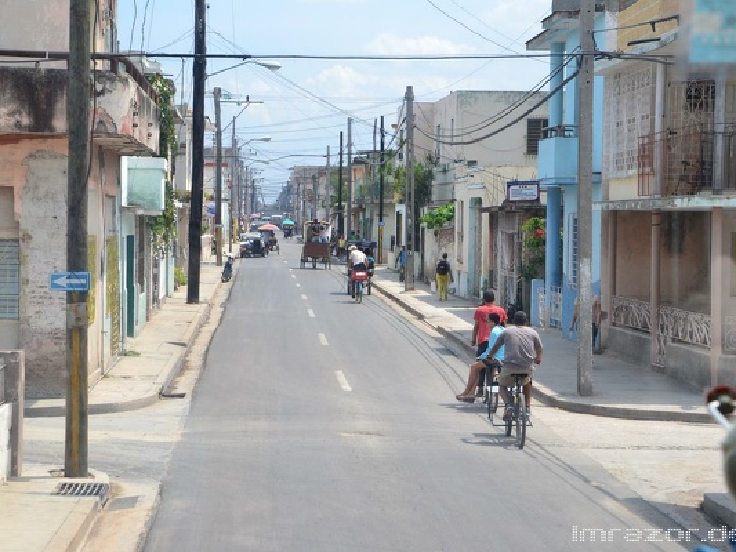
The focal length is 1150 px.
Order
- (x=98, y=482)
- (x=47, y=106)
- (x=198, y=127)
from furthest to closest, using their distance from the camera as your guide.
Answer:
1. (x=198, y=127)
2. (x=47, y=106)
3. (x=98, y=482)

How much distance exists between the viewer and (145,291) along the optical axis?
1154 inches

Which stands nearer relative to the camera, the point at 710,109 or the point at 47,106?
the point at 47,106

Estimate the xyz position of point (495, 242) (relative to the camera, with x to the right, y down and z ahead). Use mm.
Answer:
(4035, -1075, 36539)

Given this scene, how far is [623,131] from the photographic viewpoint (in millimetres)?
22757

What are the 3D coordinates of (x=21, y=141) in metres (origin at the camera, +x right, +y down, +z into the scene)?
(-5.00, -1.94, 16.47)

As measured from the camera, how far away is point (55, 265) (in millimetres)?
16709

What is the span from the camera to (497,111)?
174ft

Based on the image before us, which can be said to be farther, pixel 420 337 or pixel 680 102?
pixel 420 337

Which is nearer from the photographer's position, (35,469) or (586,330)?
(35,469)

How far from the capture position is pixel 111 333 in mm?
20693

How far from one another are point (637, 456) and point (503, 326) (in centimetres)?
326

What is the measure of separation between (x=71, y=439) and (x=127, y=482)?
0.77 metres

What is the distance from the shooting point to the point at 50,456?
1326 centimetres

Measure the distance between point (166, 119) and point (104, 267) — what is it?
1174cm

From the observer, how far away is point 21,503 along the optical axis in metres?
10.6

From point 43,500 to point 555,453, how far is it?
6199mm

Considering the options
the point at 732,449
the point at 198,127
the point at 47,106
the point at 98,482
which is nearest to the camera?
the point at 732,449

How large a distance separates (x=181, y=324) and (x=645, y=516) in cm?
1980

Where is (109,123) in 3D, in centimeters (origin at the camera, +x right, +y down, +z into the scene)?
(-372, -220, 1647)

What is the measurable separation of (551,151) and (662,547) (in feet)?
58.3

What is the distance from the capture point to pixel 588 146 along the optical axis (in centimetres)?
1812

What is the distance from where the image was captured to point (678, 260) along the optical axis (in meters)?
22.3
